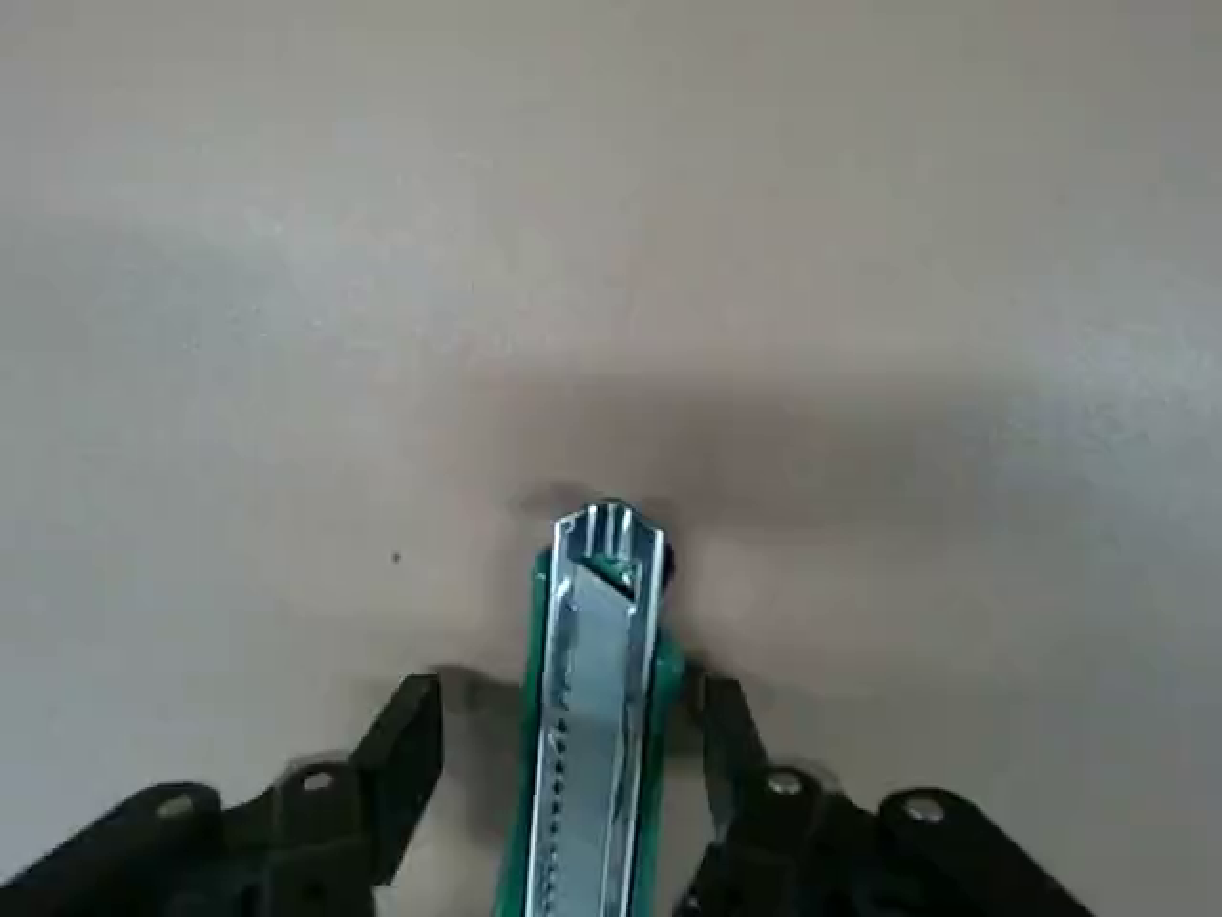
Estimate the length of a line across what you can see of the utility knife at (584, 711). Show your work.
Real size ≈ 2.8 cm
Endpoints: (523, 705), (667, 720)
Apparent size = sqrt((667 - 523)^2 + (720 - 705)^2) = 145 px
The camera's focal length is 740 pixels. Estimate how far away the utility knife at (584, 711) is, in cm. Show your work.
Depth = focal length * real size / apparent size = 740 * 2.8 / 145 = 14.3 cm
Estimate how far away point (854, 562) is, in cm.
15.0
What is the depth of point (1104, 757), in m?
0.15
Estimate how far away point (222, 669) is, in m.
0.16
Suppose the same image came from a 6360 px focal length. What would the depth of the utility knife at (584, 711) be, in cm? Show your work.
Depth = focal length * real size / apparent size = 6360 * 2.8 / 145 = 122.8 cm
